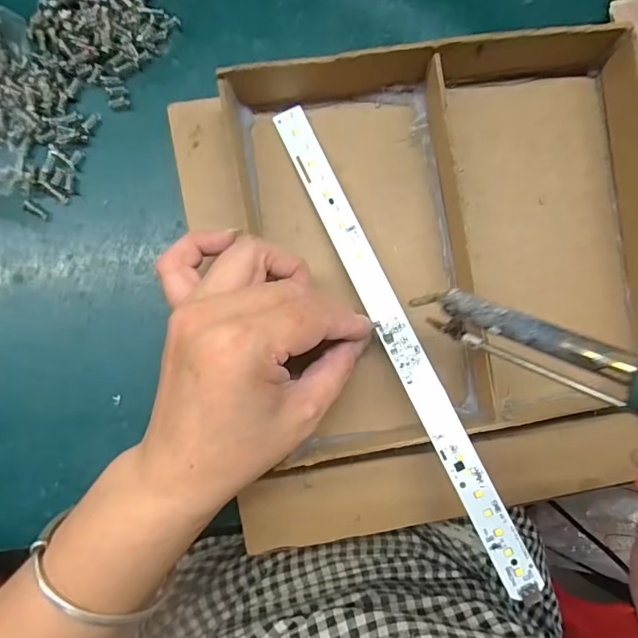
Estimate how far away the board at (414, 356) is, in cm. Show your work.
Edge pixels: (283, 110), (529, 596)
True span ~ 28.6 cm
Apparent span = sqrt((529 - 283)**2 + (596 - 110)**2) = 545 px
Focal length ~ 480 px
Distance from the camera = focal length * true span / apparent span = 480 * 28.6 / 545 = 25.2 cm
